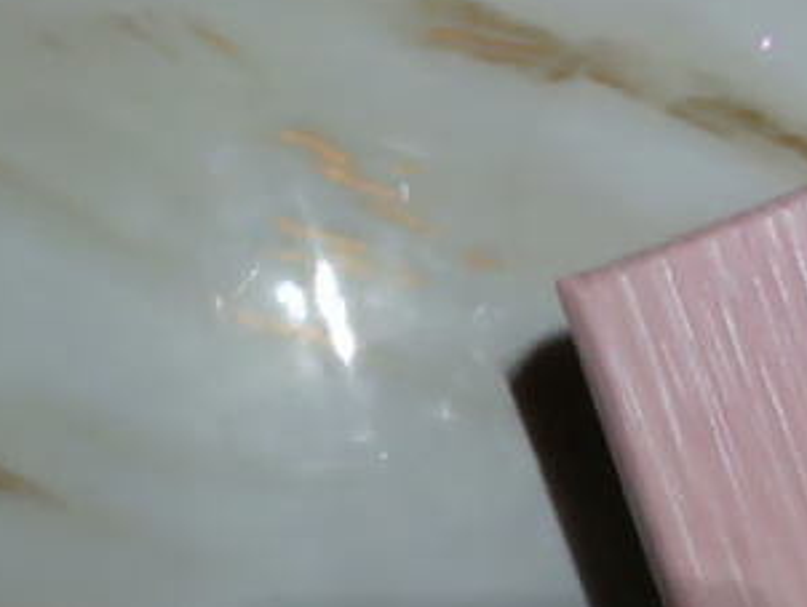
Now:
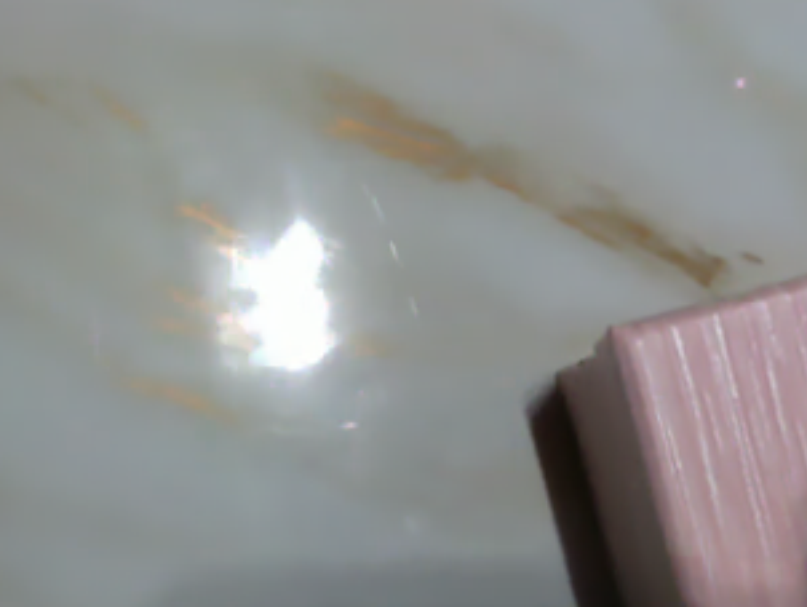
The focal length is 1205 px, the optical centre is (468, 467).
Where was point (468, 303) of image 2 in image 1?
[581, 207]
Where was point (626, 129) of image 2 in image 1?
[728, 13]
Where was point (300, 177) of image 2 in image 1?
[398, 92]
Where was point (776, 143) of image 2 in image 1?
out of view
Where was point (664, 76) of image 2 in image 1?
out of view
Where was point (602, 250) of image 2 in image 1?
[714, 140]
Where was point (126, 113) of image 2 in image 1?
[219, 43]
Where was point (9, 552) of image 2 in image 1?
[139, 497]
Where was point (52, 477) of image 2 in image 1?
[175, 418]
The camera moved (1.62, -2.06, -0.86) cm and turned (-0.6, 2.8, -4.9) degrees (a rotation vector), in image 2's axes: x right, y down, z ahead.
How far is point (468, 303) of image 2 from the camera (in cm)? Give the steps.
In image 1: (581, 207)
Lens distortion: small
With the camera's turn undone = (581, 207) rotated by (0.6, -2.8, 4.9) degrees = (544, 203)
Shift in y = 203 - 303 = -100 px
Pixels from centre = 203 - 467 = -264 px
Depth = (focal length * move down - pixels from centre * move ahead) / shift = (1205 * (-2.06) - (-264) * (-0.86)) / (-100) = (-2482.3 - 227.04) / (-100) = -2709.34 / (-100) = 27.1 cm
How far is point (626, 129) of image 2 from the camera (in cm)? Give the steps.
In image 1: (728, 13)
Lens distortion: small
With the camera's turn undone = (728, 13) rotated by (0.6, -2.8, 4.9) degrees = (706, 24)
Shift in y = 24 - 129 = -105 px
Pixels from centre = 24 - 467 = -443 px
Depth = (focal length * move down - pixels from centre * move ahead) / shift = (1205 * (-2.06) - (-443) * (-0.86)) / (-105) = (-2482.3 - 380.98) / (-105) = -2863.28 / (-105) = 27.3 cm
